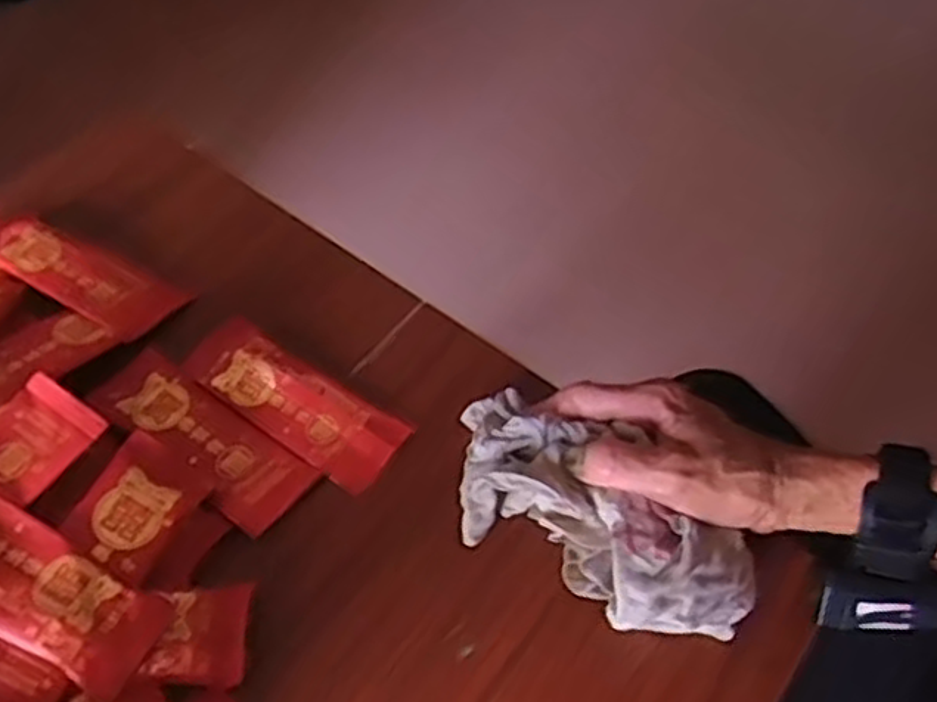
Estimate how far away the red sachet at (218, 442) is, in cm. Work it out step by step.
Edges: (122, 368), (290, 508)
Real size ≈ 12.0 cm
Size in the image = √((290 - 122)² + (508 - 368)²) = 219 px
Focal length ≈ 920 px
Depth = focal length · real size / size in the image = 920 · 12.0 / 219 = 50.4 cm
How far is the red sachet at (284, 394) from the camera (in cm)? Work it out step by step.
Edges: (202, 341), (387, 464)
Real size ≈ 12.6 cm
Size in the image = √((387 - 202)² + (464 - 341)²) = 222 px
Depth = focal length · real size / size in the image = 920 · 12.6 / 222 = 52.2 cm
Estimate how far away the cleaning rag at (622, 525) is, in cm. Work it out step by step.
Edges: (459, 420), (756, 587)
Real size ≈ 17.2 cm
Size in the image = √((756 - 459)² + (587 - 420)²) = 341 px
Depth = focal length · real size / size in the image = 920 · 17.2 / 341 = 46.4 cm
